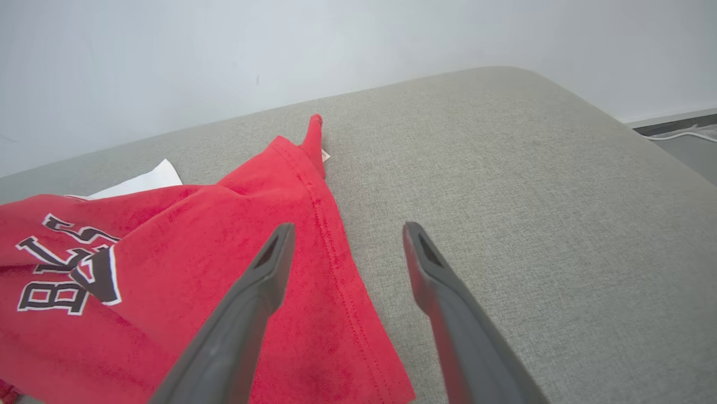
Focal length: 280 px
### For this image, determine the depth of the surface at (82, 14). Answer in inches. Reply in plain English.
The depth of the surface at (82, 14) is 15.9 inches.

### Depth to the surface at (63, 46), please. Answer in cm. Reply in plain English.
The surface at (63, 46) appears at a camera distance of 42.8 centimeters.

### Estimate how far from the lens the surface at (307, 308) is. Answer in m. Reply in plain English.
Looking through the camera, the surface at (307, 308) is about 0.156 meters away.

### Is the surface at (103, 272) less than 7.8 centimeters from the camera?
no

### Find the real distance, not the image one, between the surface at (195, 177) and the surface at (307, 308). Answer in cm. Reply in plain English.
Measured in 3D, the distance from the surface at (195, 177) to the surface at (307, 308) is 20.4 centimeters.

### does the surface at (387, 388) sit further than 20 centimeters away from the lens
no

